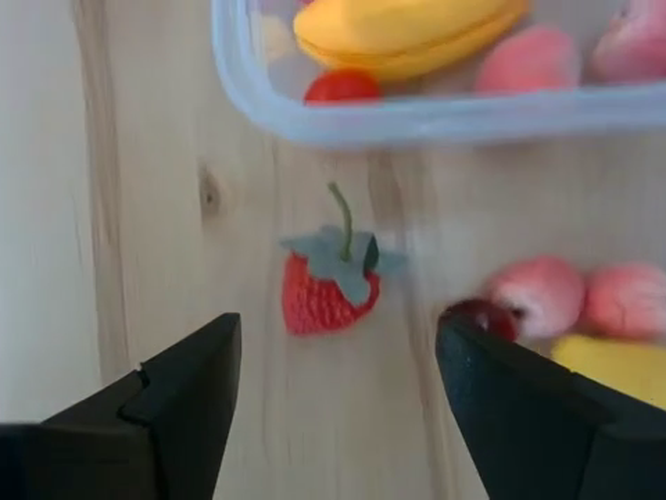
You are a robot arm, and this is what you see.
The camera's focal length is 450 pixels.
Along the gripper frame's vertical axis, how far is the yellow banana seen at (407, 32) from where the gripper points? 73 mm up
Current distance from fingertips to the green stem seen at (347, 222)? roughly 56 mm
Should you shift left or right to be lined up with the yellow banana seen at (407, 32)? right
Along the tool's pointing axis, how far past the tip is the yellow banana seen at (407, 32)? roughly 56 mm
